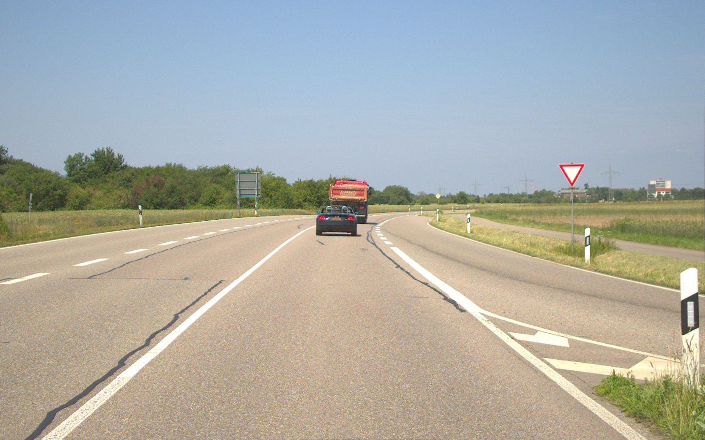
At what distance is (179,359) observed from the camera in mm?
11732

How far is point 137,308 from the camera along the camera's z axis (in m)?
16.8

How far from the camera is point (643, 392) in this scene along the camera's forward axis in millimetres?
9286

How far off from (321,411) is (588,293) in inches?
521

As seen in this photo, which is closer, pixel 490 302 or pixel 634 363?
pixel 634 363

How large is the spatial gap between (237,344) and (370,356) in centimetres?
156

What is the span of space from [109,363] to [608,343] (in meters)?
5.54

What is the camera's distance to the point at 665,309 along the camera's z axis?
1901cm

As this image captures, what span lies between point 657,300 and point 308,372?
36.8 ft

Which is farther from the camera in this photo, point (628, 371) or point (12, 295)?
point (12, 295)

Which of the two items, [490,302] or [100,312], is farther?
[490,302]

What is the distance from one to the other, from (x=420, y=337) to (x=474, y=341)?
2.17 feet

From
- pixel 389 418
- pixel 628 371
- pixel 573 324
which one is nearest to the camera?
pixel 389 418

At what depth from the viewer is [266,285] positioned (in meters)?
21.5

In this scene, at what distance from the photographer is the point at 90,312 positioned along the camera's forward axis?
16.1m

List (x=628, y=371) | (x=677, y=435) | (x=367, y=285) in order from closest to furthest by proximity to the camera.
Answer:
(x=677, y=435), (x=628, y=371), (x=367, y=285)

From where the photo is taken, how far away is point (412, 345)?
1302 cm

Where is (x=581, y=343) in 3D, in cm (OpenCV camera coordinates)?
(253, 138, 1376)

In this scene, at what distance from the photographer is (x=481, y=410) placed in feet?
30.4

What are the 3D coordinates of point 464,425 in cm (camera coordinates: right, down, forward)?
(77, 141, 849)

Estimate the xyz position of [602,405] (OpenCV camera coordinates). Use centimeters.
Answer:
(191, 143, 951)

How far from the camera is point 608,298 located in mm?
20561

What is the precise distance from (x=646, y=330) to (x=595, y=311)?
249 centimetres
